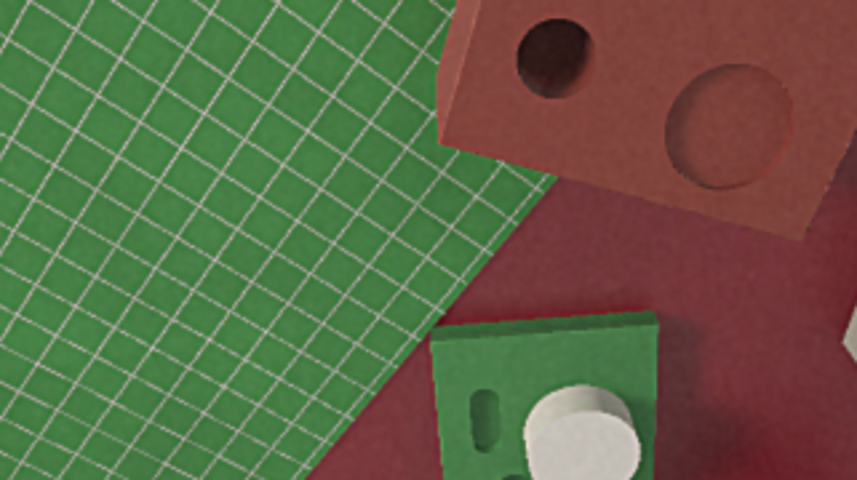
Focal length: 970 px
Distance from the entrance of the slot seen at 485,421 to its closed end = 0.4 centimeters
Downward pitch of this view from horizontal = 65°
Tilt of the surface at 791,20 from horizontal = 0°
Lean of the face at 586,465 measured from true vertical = 90°
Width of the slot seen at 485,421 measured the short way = 1.0 centimeters
